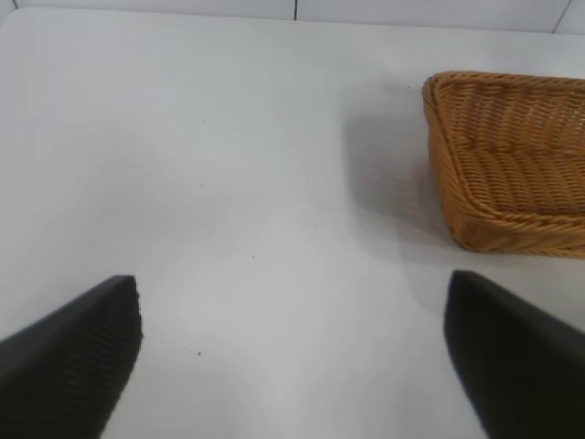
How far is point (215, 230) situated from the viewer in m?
0.437

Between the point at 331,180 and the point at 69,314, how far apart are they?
1.321ft

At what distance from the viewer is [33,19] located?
0.619m

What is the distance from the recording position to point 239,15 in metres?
0.663

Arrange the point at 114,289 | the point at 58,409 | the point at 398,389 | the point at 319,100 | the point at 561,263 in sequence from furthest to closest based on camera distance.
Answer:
1. the point at 319,100
2. the point at 561,263
3. the point at 398,389
4. the point at 114,289
5. the point at 58,409

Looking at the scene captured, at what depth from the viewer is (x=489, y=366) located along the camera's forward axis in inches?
4.03

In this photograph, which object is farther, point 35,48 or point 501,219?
point 35,48

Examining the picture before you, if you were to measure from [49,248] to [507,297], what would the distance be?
1.329 feet

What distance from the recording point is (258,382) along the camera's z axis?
355mm

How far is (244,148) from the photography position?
1.658ft

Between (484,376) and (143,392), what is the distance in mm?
300

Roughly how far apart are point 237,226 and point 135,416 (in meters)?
0.178

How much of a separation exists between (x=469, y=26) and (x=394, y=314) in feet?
1.594

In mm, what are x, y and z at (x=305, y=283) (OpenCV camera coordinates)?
(6, 66, 411)

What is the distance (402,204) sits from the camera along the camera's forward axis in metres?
0.475

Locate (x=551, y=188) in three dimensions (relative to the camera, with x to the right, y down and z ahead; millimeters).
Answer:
(257, -19, 483)

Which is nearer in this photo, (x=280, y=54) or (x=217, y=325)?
(x=217, y=325)

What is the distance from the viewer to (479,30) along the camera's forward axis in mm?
688

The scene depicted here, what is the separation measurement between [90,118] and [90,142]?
1.45 inches

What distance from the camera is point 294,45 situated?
2.071ft

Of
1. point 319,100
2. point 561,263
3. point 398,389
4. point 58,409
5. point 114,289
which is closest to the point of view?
point 58,409

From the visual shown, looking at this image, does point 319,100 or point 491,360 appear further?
point 319,100

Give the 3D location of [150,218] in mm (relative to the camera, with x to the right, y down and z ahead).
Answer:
(-138, 10, 440)
